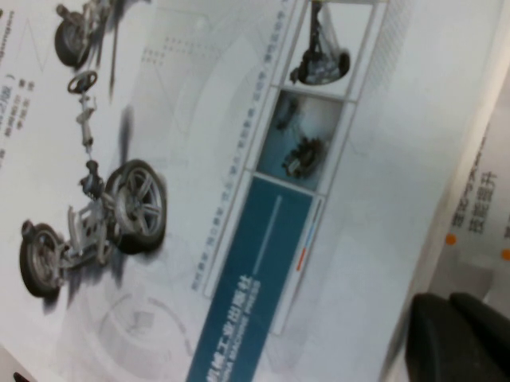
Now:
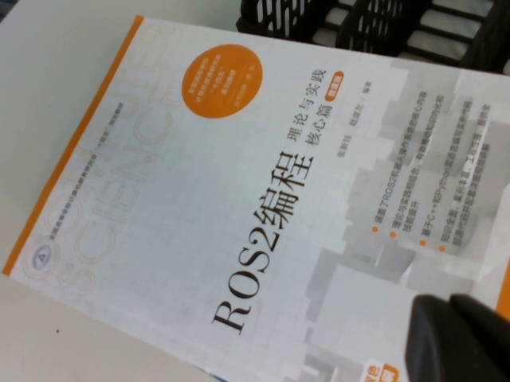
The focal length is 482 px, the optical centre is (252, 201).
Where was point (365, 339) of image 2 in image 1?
out of view
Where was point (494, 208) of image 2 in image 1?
out of view
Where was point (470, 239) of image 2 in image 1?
out of view
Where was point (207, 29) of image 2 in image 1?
out of view
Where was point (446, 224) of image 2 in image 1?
out of view
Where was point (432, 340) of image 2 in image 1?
on the gripper
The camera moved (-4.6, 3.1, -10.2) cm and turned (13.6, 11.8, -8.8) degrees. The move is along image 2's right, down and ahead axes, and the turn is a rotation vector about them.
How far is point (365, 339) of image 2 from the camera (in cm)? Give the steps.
In image 1: out of view, so can't triangulate
Depth by eye: about 21.8 cm
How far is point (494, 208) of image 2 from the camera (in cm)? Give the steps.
In image 1: out of view, so can't triangulate
Depth by eye: about 22.4 cm
